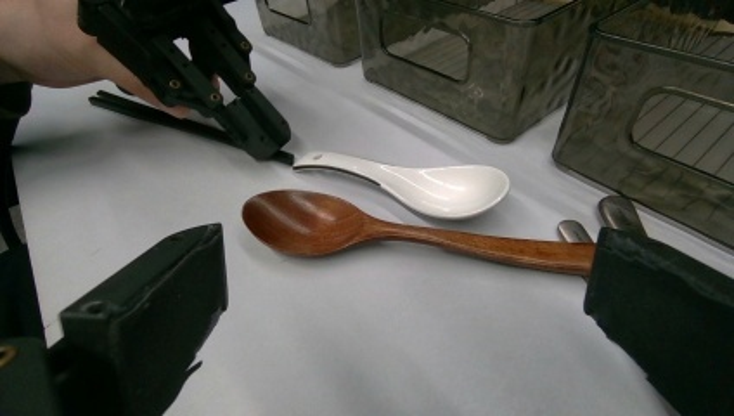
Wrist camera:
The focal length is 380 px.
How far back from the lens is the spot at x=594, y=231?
approx. 18.8 cm
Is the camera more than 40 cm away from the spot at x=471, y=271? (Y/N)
N
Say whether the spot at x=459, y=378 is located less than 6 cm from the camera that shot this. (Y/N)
N
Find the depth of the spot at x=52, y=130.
approx. 32.3 cm
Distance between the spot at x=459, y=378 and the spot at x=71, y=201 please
approx. 26.6 cm
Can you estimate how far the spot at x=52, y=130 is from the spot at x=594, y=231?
approx. 41.7 cm
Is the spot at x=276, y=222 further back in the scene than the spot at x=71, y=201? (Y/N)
N
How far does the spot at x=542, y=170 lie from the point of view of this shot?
approx. 22.2 cm
